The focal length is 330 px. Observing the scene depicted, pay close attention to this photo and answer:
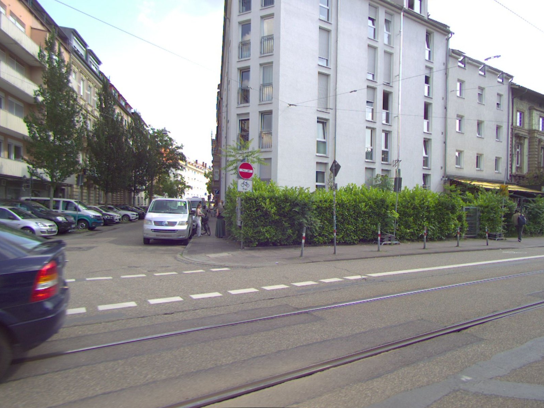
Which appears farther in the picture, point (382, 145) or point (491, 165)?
point (491, 165)

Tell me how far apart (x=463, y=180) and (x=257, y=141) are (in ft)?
53.3

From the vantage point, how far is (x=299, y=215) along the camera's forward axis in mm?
12489

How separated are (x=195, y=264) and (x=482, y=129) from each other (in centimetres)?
3205

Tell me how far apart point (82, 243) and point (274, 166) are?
16550 millimetres

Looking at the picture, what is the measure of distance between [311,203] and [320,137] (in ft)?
30.8

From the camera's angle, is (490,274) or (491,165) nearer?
(490,274)

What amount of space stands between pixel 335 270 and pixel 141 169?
121 ft

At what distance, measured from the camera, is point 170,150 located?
5430 cm

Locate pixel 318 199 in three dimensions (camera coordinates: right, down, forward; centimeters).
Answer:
(186, -16, 1348)

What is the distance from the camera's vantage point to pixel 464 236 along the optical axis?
1913 cm

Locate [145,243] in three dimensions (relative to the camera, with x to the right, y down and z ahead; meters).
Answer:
(-4.88, 1.48, 12.72)

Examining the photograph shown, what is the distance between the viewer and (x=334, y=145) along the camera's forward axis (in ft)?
70.8

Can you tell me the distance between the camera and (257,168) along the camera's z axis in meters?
20.0

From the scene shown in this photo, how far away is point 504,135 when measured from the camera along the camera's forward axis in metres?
33.2

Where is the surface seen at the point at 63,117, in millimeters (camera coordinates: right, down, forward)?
(-12162, -4837, 19116)

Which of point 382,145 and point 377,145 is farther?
point 382,145

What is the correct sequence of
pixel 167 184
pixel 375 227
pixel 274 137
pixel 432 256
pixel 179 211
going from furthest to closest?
1. pixel 167 184
2. pixel 274 137
3. pixel 375 227
4. pixel 179 211
5. pixel 432 256

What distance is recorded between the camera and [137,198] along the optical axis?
6349 cm

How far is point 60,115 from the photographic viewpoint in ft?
63.9

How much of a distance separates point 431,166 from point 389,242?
15.4m

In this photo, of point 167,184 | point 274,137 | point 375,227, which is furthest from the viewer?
point 167,184

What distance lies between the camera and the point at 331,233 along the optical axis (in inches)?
442
